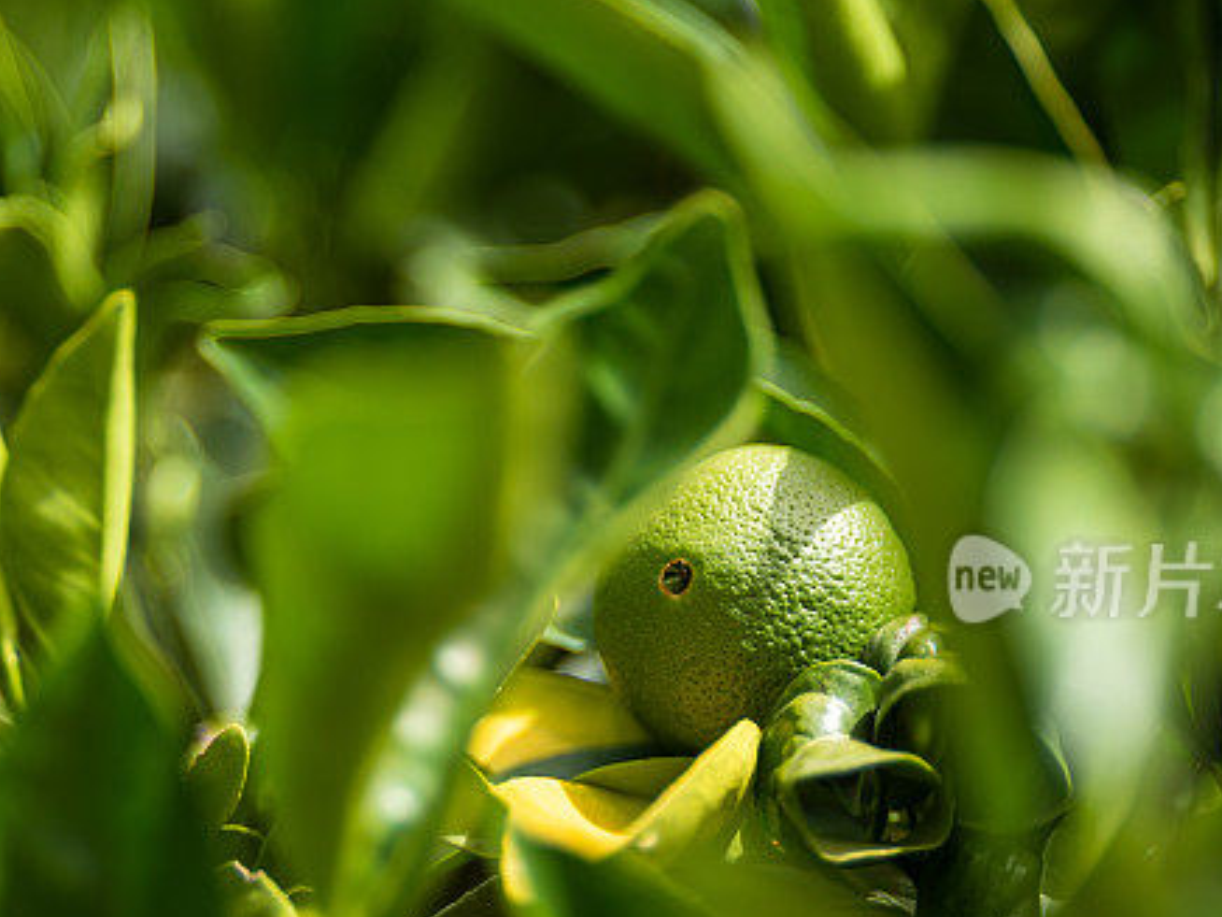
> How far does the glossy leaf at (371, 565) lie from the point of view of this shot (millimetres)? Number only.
266
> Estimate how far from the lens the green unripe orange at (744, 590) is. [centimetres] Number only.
35.9
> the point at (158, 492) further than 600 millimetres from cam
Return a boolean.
False
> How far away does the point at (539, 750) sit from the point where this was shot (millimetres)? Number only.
379
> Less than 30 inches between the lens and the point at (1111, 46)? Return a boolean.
True
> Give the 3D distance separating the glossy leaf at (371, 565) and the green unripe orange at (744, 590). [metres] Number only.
0.106
